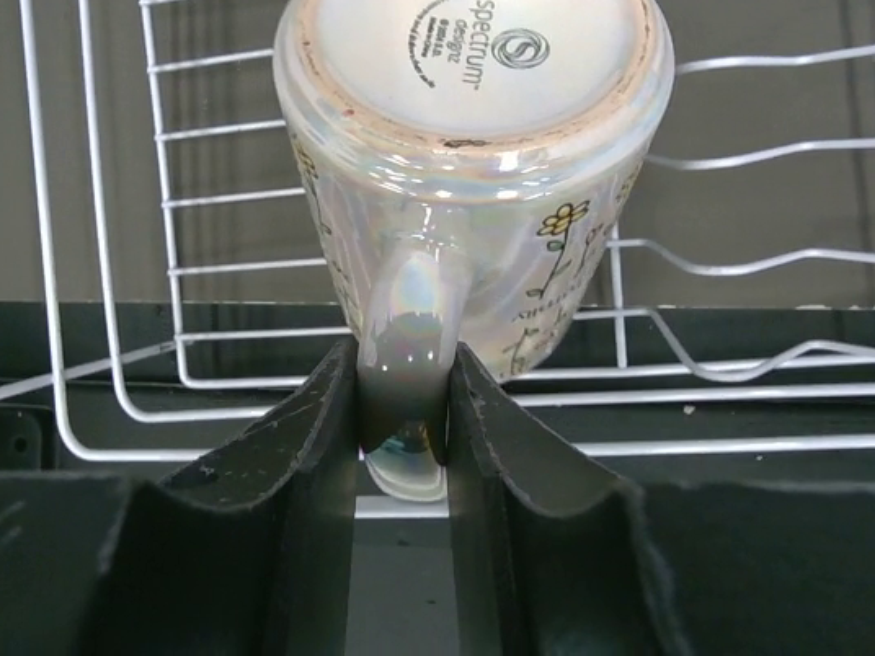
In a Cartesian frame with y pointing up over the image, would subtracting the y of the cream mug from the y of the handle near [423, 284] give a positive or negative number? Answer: negative
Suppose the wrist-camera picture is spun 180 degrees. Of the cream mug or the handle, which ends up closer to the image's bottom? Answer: the cream mug
